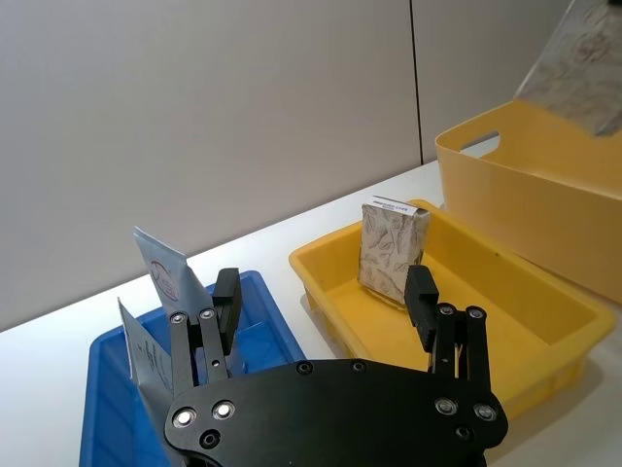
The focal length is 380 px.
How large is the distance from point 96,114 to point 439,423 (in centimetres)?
48.3

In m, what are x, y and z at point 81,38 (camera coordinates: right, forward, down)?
(-0.246, 0.406, -0.210)

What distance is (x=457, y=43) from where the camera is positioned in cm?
61.6

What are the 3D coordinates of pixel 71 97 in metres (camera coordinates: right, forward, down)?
(-0.268, 0.425, -0.153)

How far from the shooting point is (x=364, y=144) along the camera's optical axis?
641mm

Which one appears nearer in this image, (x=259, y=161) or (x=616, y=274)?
(x=616, y=274)

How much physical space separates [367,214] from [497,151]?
28.5 cm

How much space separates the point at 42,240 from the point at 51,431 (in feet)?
0.749

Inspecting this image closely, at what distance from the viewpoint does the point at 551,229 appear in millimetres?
379

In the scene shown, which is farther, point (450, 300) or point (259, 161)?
point (259, 161)

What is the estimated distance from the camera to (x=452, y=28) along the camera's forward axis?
598mm

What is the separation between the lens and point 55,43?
0.399 metres

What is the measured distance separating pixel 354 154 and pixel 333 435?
0.571 meters

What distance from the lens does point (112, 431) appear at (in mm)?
317

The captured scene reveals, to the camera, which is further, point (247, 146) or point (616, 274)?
point (247, 146)

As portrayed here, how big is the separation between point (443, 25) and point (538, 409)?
54.3cm

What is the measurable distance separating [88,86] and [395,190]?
47.2cm

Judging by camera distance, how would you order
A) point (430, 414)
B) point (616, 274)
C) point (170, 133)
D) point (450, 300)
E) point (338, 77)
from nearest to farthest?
point (430, 414), point (616, 274), point (450, 300), point (170, 133), point (338, 77)

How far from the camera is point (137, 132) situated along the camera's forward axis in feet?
1.550

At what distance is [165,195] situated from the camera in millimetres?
523

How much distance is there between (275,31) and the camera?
490 millimetres

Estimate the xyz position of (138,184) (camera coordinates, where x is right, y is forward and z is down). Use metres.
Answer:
(-0.225, 0.500, -0.066)

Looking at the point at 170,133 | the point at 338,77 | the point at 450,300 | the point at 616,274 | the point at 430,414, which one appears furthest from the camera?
the point at 338,77
